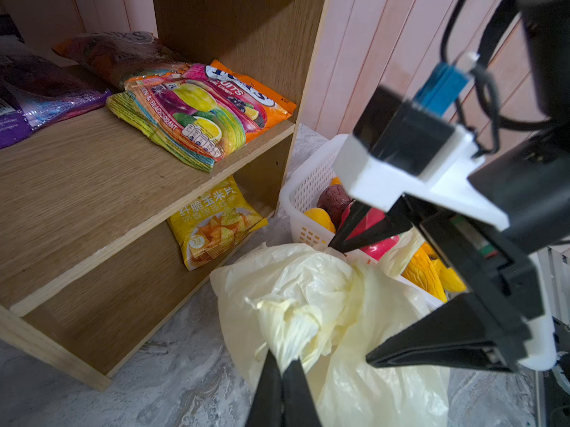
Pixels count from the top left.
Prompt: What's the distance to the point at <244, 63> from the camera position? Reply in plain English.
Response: Maybe 31.7 centimetres.

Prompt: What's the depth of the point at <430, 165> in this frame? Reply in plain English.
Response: Estimated at 11.0 centimetres.

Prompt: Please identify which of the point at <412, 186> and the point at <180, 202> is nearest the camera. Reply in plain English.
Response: Should be the point at <412, 186>.

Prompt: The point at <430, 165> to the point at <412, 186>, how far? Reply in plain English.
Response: ~1.1 centimetres

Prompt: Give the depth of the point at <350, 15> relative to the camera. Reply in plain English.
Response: About 58.8 centimetres from the camera.

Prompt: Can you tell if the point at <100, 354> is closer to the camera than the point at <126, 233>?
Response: No

